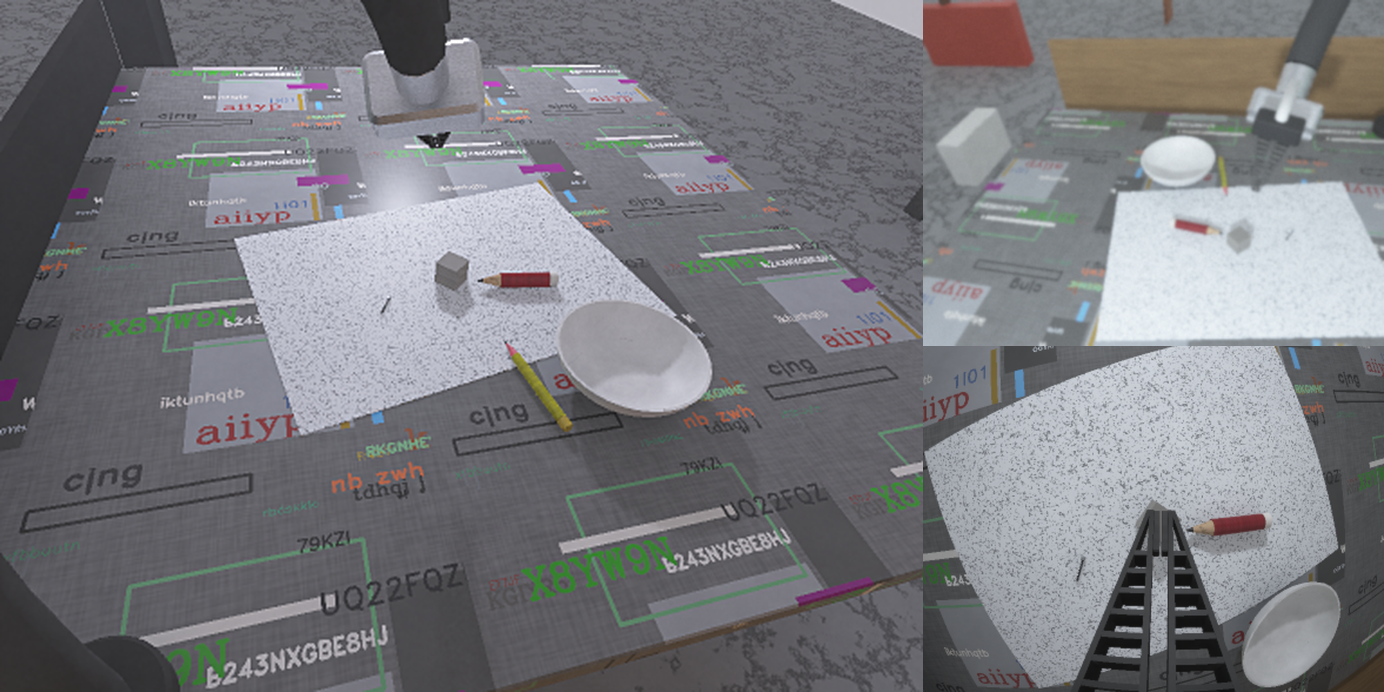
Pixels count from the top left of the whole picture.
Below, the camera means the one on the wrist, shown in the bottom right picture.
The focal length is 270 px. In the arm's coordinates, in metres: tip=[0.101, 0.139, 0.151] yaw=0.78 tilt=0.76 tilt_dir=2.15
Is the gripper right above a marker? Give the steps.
Marker: pixel (1234, 525)
Going straight down, the gripper lands at: (1131, 494)
Error right in the image: about 0.103 m
Error up in the image: about -0.031 m
Image right, in the arm's axes = (cos(yaw), sin(yaw)) = (cos(0.78), sin(0.78)) = (0.711, 0.703)
Image up, in the arm's axes = (-sin(yaw), cos(yaw)) = (-0.703, 0.711)
Move = error right * image right + error up * image up = 0.103 * (0.711, 0.703) + (-0.031) * (-0.703, 0.711) = (0.095, 0.050) m
Target = tip + move = (0.101, 0.139) + (0.095, 0.050) = (0.196, 0.189) m
Distance to move = sqrt(0.095^2 + 0.050^2) = 0.107 m
Lined up (within 0.02 m)? 0.107 >= 0.02, so no
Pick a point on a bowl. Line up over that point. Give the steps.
Bowl: pixel (1290, 634)
Going straight down, the gripper lands at: (1131, 494)
Error right in the image: about 0.217 m
Error up in the image: about -0.195 m
Image right, in the arm's axes = (cos(yaw), sin(yaw)) = (cos(0.78), sin(0.78)) = (0.711, 0.703)
Image up, in the arm's axes = (-sin(yaw), cos(yaw)) = (-0.703, 0.711)
Move = error right * image right + error up * image up = 0.217 * (0.711, 0.703) + (-0.195) * (-0.703, 0.711) = (0.291, 0.014) m
Target = tip + move = (0.101, 0.139) + (0.291, 0.014) = (0.392, 0.153) m
Distance to move = sqrt(0.291^2 + 0.014^2) = 0.291 m
Lined up before moving (within 0.02 m)? 0.291 >= 0.02, so no
